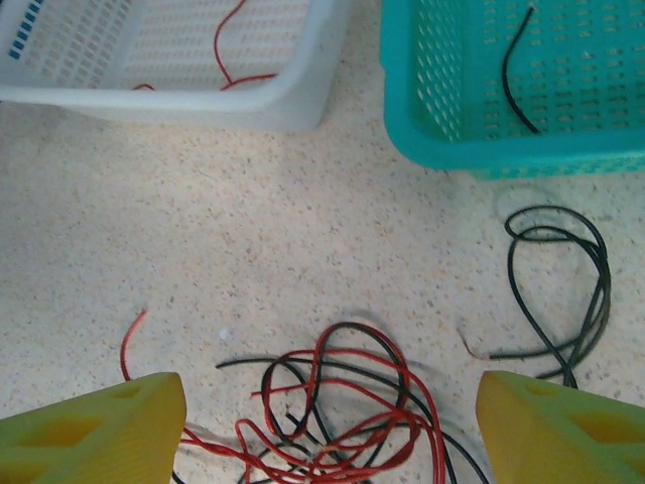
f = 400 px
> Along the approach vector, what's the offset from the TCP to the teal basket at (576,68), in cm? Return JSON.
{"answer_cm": 22.7}
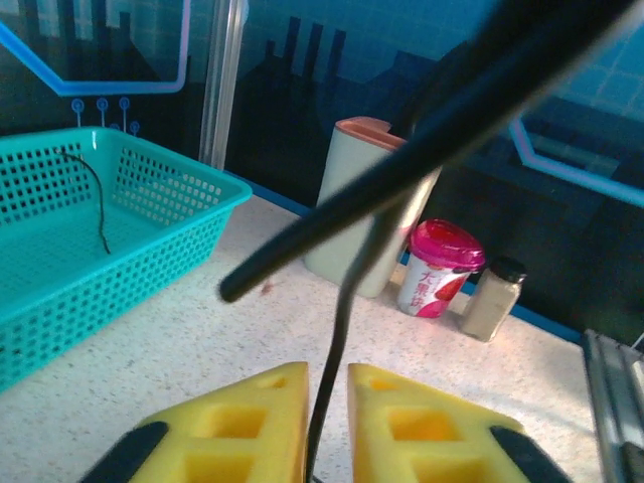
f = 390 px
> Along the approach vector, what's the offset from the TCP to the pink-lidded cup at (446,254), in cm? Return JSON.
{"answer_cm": 34.0}
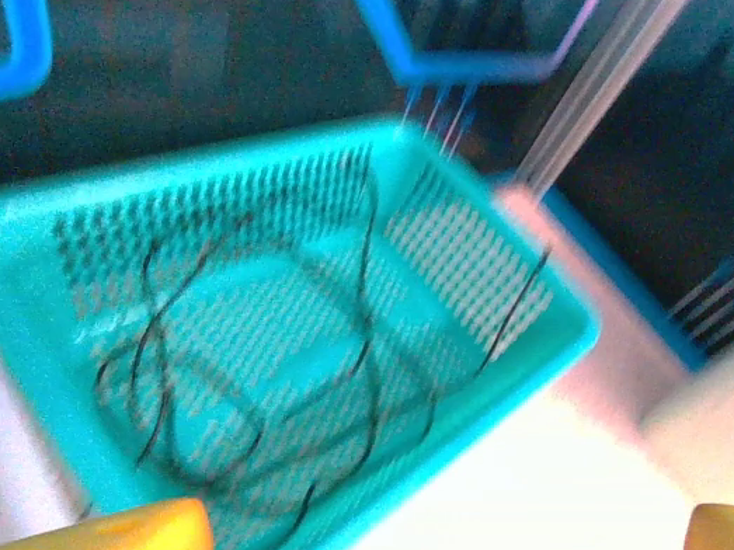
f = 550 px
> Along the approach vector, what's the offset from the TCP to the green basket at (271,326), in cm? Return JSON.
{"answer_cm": 31.7}
